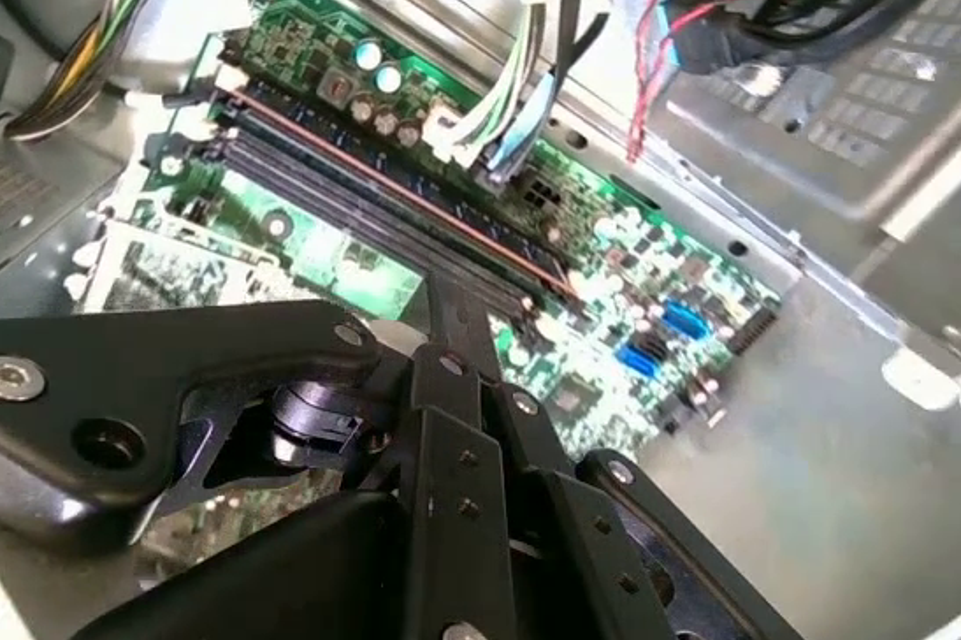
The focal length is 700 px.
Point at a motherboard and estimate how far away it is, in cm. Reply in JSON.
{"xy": [619, 320], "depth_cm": 29.2}
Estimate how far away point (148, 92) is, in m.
0.249
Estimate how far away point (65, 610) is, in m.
0.062
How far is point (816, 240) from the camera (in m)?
0.154
